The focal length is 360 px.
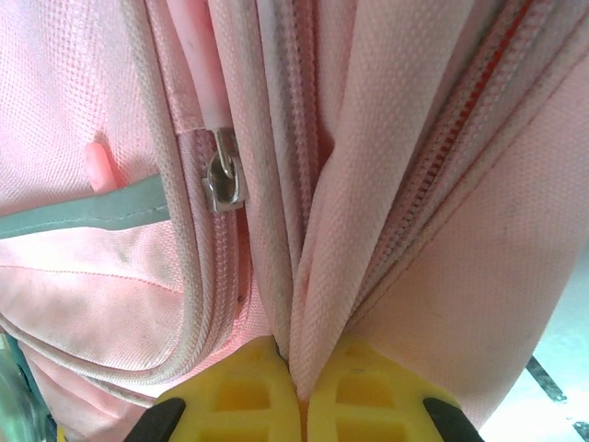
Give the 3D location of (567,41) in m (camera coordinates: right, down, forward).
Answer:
(0.046, -0.030, 0.060)

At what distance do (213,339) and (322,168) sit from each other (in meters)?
0.065

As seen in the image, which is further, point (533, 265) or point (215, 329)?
point (215, 329)

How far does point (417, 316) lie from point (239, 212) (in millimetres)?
51

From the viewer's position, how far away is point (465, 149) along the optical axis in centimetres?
6.9

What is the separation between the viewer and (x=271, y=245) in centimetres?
8.0

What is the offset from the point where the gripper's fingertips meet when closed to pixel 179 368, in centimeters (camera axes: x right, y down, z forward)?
(-3.9, 1.2, 2.3)

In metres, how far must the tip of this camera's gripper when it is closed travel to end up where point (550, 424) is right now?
0.073

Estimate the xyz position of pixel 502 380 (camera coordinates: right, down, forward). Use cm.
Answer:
(5.2, 3.9, 9.0)

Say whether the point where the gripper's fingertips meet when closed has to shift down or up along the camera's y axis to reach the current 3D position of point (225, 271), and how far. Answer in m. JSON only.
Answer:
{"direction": "up", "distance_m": 0.022}

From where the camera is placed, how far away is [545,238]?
73 mm

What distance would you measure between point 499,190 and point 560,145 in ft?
0.042

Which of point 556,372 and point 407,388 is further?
point 556,372

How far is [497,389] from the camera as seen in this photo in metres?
0.092

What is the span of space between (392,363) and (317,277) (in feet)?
0.080

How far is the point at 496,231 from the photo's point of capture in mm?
75

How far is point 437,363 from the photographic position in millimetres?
91

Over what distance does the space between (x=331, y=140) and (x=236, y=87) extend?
0.021 m

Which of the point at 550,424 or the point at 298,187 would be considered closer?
the point at 298,187

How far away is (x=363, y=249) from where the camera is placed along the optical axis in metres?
0.066

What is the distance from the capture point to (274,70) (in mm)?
66

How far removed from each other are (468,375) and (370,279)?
37 millimetres

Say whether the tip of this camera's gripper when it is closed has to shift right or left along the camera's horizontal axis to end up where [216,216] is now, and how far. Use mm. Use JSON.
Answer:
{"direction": "left", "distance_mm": 21}

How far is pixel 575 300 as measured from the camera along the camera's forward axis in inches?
3.55

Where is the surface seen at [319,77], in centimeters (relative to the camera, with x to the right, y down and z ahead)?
(0.5, -2.8, 6.8)
